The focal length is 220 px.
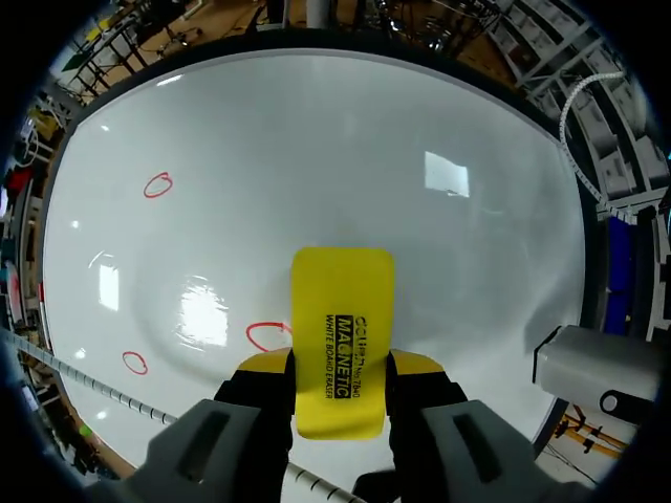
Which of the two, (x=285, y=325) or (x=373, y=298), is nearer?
(x=373, y=298)

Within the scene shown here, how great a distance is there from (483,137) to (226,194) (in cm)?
22.2

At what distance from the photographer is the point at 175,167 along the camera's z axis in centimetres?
13.0

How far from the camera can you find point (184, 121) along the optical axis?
132mm

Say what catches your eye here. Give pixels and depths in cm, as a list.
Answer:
- yellow eraser (343, 315): 9.2 cm
- whiteboard (316, 126): 14.0 cm

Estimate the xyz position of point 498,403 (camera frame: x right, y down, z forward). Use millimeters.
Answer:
(159, 149, 142)

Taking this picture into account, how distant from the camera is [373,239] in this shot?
0.14 metres

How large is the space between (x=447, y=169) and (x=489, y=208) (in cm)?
4.8

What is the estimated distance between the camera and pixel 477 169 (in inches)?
5.86

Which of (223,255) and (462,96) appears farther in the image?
(462,96)

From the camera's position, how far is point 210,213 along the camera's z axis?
131mm

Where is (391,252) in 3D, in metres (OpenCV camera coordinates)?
(0.033, -0.003, 0.140)

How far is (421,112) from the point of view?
0.482 ft

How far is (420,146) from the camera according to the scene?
0.477 feet

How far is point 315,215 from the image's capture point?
137mm

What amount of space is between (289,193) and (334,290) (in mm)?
76

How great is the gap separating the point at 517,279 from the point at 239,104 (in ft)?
0.92

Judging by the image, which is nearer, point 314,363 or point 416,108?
point 314,363
